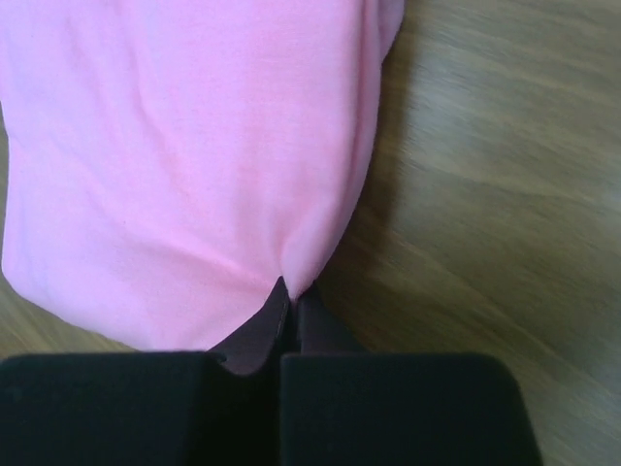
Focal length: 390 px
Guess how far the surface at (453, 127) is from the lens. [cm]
11.8 cm
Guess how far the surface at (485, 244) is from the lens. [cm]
11.9 cm
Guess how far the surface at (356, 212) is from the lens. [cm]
14.0 cm
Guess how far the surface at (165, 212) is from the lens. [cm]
17.4 cm
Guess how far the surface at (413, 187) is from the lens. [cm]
12.8 cm
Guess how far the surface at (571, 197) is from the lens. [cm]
10.5 cm
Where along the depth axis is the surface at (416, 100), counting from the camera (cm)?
12.2 cm
